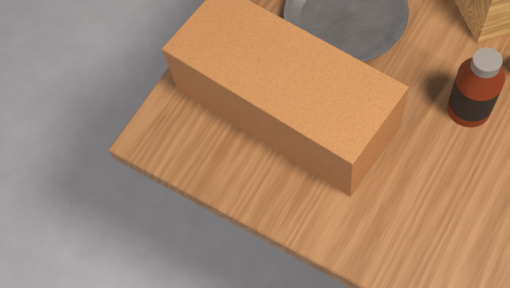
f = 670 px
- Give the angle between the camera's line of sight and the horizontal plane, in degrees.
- 64°.
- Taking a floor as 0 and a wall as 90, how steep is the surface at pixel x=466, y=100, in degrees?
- 90°.
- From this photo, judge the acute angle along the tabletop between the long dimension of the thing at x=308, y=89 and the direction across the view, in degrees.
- 37°.
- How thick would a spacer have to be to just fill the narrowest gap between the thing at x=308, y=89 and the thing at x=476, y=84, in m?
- 0.06 m.
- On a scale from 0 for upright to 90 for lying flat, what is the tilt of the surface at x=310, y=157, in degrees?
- 0°.
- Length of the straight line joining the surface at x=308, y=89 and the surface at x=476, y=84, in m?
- 0.18 m.
